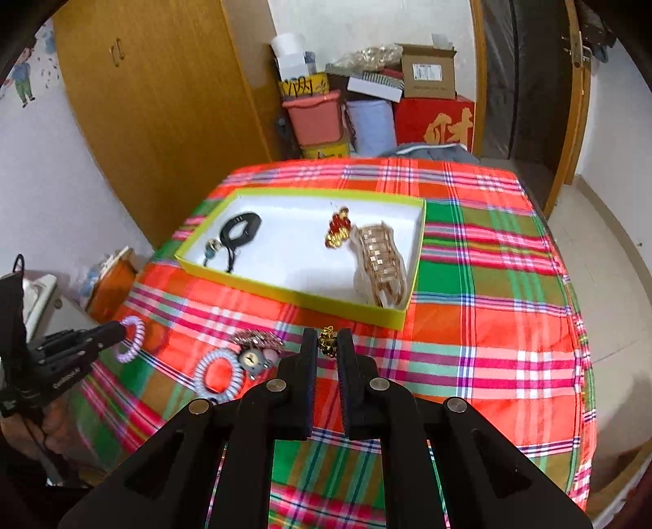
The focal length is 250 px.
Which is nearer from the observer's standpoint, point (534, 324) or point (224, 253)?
point (534, 324)

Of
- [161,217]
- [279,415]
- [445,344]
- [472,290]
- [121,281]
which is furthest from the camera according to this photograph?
[161,217]

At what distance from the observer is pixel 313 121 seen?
0.846 meters

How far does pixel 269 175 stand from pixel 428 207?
0.294 metres

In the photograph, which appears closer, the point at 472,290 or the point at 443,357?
the point at 443,357

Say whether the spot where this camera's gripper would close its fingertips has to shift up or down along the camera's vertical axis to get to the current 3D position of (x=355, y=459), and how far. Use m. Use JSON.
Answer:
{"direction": "down", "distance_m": 0.097}

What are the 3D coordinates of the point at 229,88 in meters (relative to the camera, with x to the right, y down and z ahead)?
(-0.282, -0.548, 0.556)

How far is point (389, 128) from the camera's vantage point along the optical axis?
35.95 inches

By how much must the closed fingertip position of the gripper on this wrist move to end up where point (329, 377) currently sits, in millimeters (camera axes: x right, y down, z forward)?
(3, 47, 60)

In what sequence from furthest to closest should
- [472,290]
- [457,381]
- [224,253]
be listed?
1. [224,253]
2. [472,290]
3. [457,381]

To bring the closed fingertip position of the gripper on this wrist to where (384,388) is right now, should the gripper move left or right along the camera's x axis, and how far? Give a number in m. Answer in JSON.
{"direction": "right", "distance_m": 0.018}

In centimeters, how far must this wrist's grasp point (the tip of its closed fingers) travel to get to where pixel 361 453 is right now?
9.8

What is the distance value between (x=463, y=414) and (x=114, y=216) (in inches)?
53.48

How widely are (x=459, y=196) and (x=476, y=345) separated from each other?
21.9 centimetres

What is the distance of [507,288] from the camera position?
0.664 feet

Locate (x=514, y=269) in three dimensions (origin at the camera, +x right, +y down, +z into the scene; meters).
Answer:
(0.204, -0.003, 0.213)

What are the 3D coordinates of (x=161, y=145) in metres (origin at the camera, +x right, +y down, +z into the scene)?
(-0.591, -0.463, 0.678)

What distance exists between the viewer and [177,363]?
21.9 cm

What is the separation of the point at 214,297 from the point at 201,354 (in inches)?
2.80

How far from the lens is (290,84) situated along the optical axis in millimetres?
757

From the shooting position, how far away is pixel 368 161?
15.81 inches

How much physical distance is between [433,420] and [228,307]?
237mm

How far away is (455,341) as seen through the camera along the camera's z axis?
0.185 m

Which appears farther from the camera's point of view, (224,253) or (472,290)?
(224,253)

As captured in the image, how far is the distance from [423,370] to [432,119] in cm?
111.9

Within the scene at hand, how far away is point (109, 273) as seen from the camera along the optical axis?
2.230 feet

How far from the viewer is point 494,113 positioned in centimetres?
109.1
